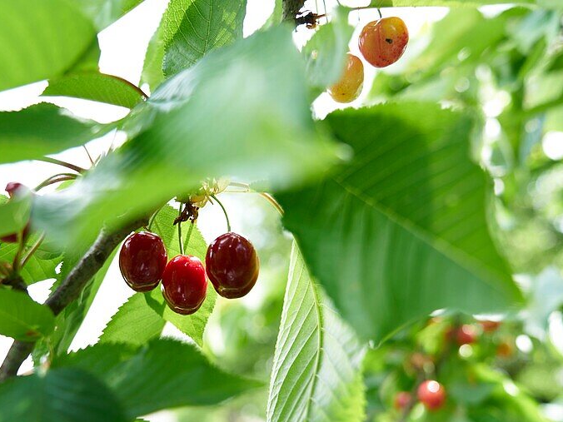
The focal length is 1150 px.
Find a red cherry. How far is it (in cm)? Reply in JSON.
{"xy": [232, 265], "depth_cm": 41.5}
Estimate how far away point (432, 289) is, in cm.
29.4
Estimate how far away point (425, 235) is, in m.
0.300
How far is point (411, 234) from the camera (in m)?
0.305
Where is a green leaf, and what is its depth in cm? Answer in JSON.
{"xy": [201, 137], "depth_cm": 25.4}
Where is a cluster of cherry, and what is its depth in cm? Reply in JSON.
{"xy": [189, 270], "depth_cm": 41.4}
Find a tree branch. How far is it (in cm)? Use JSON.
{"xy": [69, 291], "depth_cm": 36.5}
